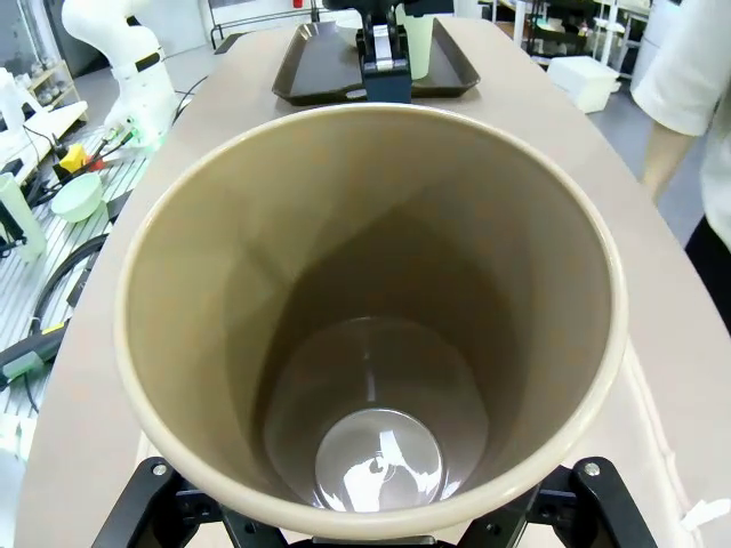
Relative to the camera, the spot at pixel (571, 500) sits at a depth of 8.7 cm.
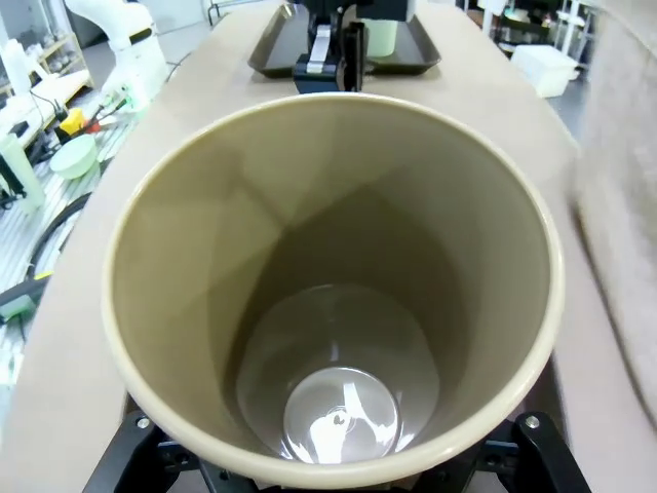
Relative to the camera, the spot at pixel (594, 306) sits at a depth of 25.3 cm.
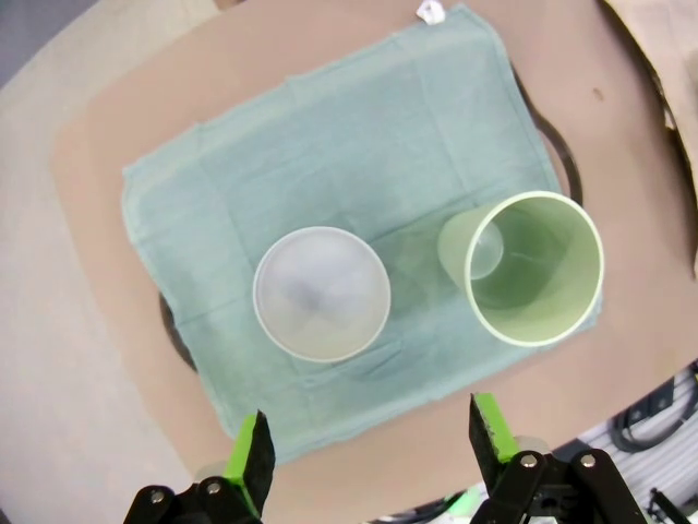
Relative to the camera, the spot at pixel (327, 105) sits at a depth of 33.8 cm.
